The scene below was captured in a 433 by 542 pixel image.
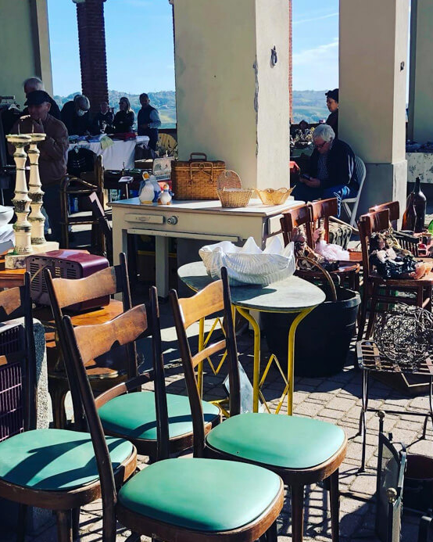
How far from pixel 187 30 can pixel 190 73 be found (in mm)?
342

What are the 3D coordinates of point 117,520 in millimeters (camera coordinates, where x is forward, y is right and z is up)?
(2510, -331, -834)

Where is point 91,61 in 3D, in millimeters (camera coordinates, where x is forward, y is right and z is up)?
(17701, -2858, 4782)

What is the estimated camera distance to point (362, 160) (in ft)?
31.5

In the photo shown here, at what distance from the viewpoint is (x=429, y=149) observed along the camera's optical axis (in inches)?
507

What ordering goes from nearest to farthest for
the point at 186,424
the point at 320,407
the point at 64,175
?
1. the point at 186,424
2. the point at 320,407
3. the point at 64,175

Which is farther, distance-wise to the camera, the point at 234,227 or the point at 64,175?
the point at 64,175

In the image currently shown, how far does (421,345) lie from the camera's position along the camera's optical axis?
4007mm

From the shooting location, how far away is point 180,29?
6.41 meters

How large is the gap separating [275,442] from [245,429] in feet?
0.49

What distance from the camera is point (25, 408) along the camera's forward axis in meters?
3.08

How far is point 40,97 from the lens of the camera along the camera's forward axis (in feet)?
25.1

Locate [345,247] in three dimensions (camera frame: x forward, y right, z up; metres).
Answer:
(7.23, 1.24, 0.23)

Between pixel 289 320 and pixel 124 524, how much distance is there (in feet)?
8.90

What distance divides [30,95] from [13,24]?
17.8 ft

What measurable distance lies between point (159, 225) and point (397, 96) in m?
4.69

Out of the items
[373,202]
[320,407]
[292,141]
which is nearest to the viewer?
[320,407]

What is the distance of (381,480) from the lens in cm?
314

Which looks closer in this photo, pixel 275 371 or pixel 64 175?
pixel 275 371

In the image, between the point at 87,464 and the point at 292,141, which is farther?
the point at 292,141

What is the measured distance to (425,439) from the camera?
403 centimetres

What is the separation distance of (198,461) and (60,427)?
3.97 feet

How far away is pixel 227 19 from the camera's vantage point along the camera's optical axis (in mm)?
6188
